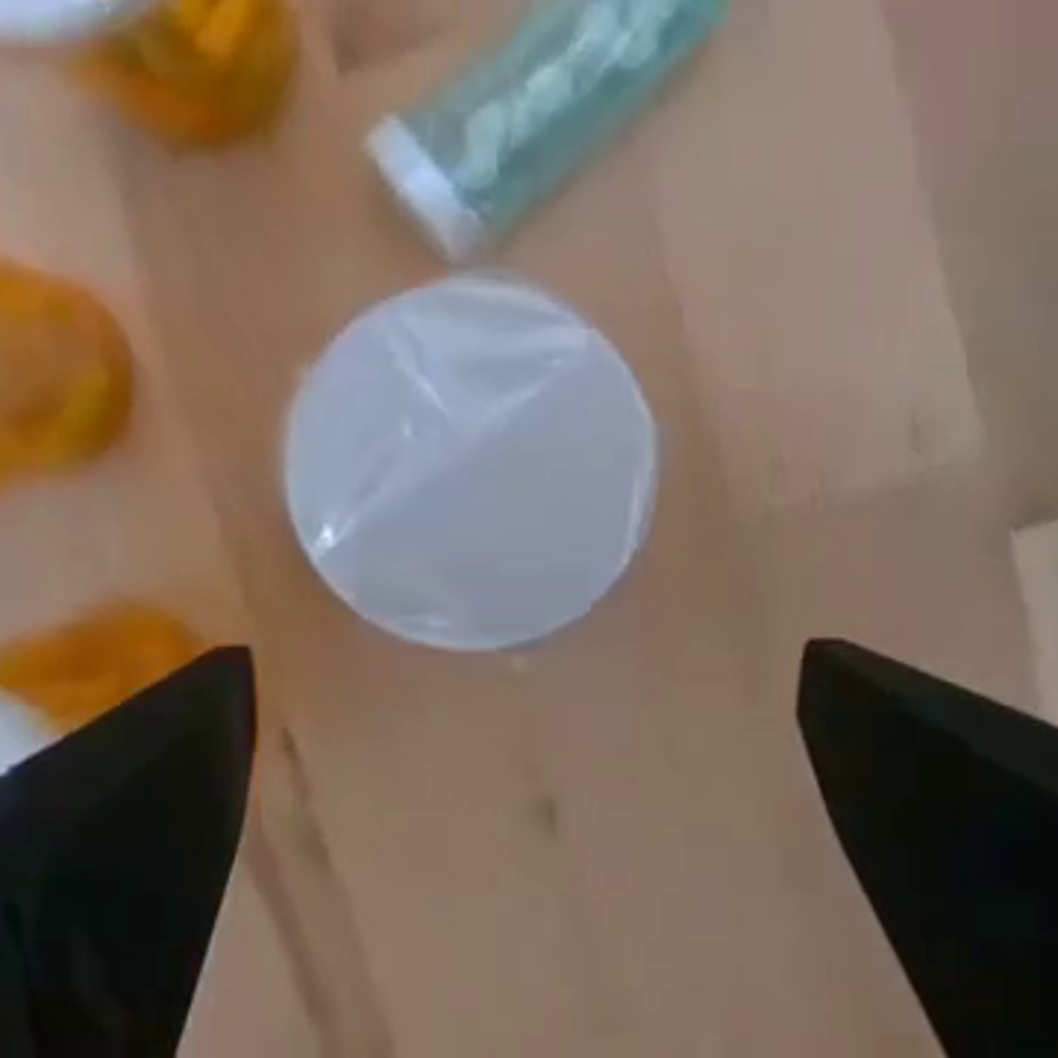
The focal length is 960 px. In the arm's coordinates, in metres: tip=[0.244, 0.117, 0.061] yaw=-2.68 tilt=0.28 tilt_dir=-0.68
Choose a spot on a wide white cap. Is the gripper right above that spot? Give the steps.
Wide white cap: pixel (471, 436)
Where the gripper would land: (543, 670)
Error right in the picture: about -0.009 m
Error up in the picture: about 0.029 m
Picture right, in the arm's axes = (cos(yaw), sin(yaw)) = (cos(-2.68), sin(-2.68)) = (-0.895, -0.445)
Picture up, in the arm's axes = (-sin(yaw), cos(yaw)) = (0.445, -0.895)
Move = error right * picture right + error up * picture up = -0.009 * (-0.895, -0.445) + 0.029 * (0.445, -0.895) = (0.021, -0.022) m
Goal = tip + move = (0.244, 0.117) + (0.021, -0.022) = (0.265, 0.095) m
Distance to move = sqrt(0.021^2 + (-0.022)^2) = 0.030 m
Lined up (within 0.02 m)? 0.030 >= 0.02, so no
